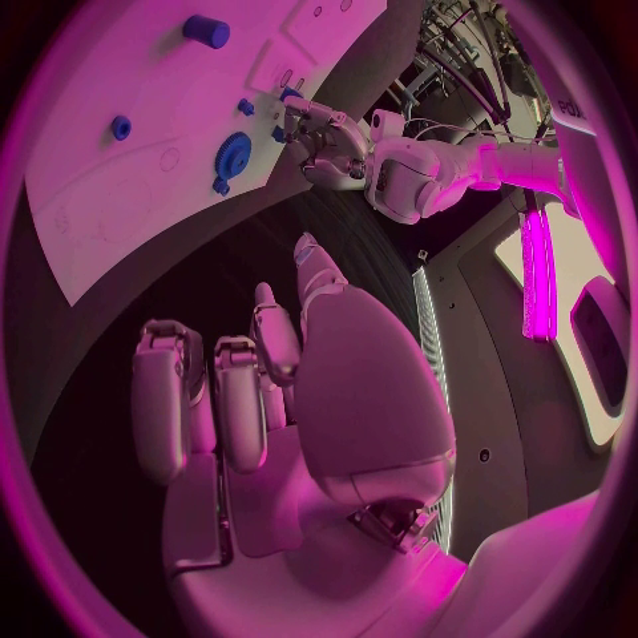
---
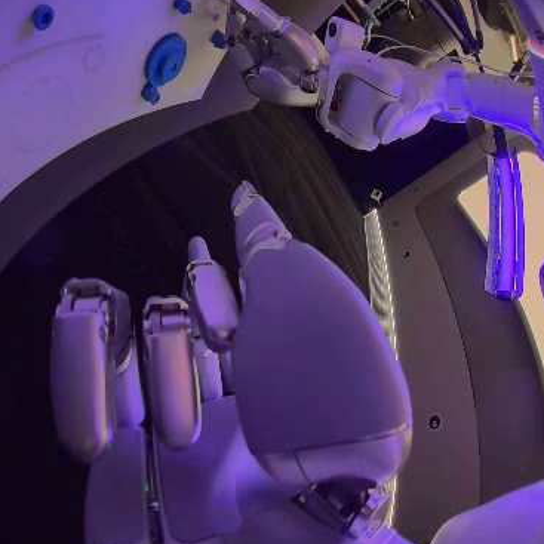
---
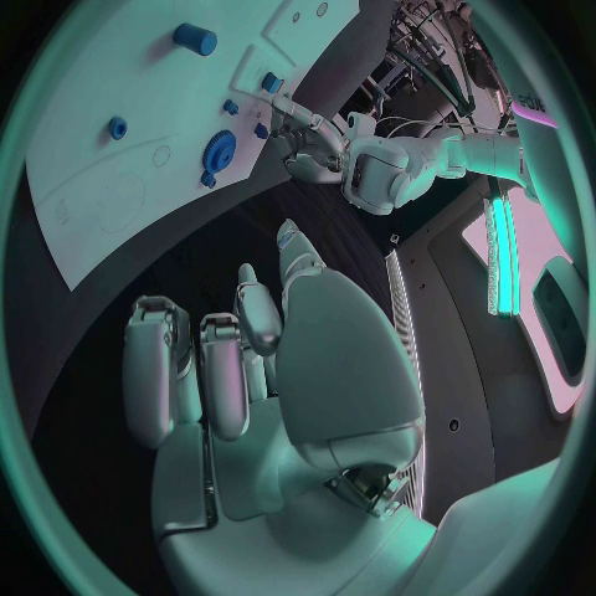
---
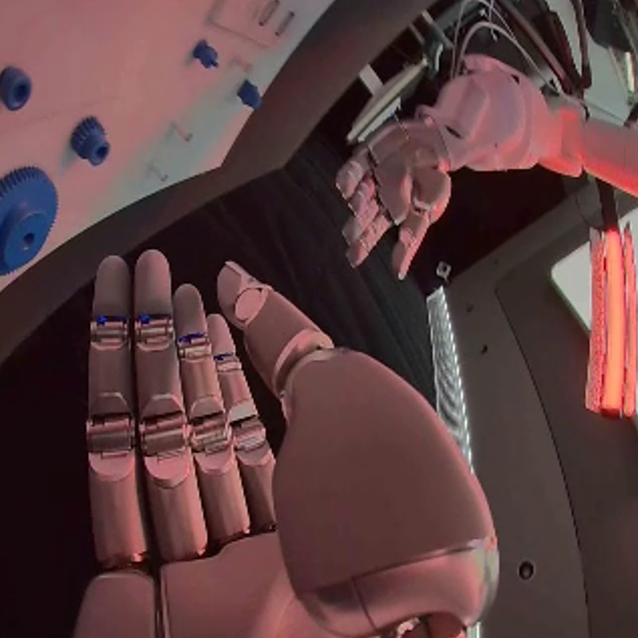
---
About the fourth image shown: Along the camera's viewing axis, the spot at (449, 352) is 2.27 m out.
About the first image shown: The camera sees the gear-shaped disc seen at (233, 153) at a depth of 0.19 m.
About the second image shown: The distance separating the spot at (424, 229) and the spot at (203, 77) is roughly 2.45 m.
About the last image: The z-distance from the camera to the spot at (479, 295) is 2.47 m.
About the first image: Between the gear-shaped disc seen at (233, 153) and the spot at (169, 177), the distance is 0.09 m.
